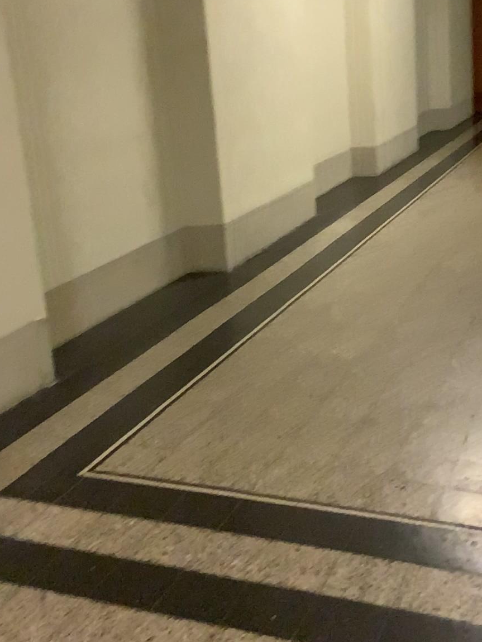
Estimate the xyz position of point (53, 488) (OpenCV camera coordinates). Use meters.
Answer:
(-0.63, 0.57, 3.12)

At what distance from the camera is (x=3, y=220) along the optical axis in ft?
12.3

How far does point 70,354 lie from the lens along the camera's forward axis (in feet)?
14.5

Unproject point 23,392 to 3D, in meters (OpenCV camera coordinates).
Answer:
(-0.94, 0.31, 3.97)

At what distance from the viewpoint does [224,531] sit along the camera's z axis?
9.17 feet

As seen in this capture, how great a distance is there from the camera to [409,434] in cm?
329

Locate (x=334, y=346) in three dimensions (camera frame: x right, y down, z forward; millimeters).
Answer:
(440, 120, 4225)

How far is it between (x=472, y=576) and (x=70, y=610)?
108cm

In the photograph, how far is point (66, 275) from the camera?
465 centimetres

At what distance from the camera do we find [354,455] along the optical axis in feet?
10.4

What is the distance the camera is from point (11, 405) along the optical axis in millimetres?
3873

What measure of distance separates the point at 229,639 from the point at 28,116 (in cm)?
281

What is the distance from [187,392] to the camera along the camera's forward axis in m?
3.83

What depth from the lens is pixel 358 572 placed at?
8.24 feet
